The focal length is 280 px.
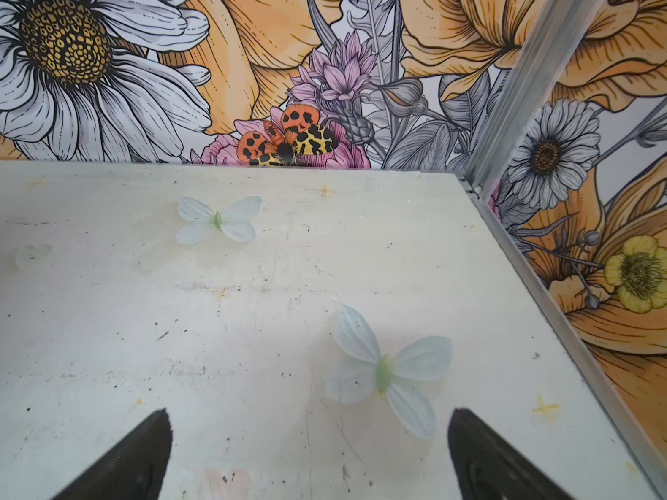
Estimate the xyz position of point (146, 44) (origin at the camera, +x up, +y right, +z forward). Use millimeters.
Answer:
(229, -224, 331)

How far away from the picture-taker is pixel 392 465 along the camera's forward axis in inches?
7.37

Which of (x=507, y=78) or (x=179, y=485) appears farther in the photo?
(x=507, y=78)

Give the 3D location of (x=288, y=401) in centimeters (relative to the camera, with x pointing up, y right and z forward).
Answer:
(-10.6, -3.4, 20.5)

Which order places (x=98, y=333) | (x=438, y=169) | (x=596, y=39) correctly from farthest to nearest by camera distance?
(x=438, y=169) > (x=596, y=39) > (x=98, y=333)

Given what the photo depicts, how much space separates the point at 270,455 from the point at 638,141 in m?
0.408

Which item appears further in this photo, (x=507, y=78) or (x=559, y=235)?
(x=507, y=78)

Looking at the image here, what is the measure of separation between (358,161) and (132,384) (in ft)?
1.320

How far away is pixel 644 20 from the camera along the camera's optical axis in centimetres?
29.8

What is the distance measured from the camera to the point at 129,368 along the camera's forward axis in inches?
8.06

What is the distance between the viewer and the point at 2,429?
0.550 ft

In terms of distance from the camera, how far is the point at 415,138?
456mm

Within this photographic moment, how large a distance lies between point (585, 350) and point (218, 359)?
379mm

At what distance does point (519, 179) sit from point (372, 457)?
40.6 centimetres

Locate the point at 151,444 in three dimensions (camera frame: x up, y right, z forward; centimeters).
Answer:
(-5.2, -5.2, 7.4)

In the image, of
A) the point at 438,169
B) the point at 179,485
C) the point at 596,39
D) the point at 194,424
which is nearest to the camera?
the point at 179,485

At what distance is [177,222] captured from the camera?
0.320 meters

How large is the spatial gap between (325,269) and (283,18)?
27.6 centimetres

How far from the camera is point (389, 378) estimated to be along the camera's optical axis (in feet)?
0.748

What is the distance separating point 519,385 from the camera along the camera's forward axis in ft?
0.782

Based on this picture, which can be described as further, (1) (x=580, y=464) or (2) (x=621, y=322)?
(2) (x=621, y=322)

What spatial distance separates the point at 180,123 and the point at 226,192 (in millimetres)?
127

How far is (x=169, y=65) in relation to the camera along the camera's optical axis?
0.349m
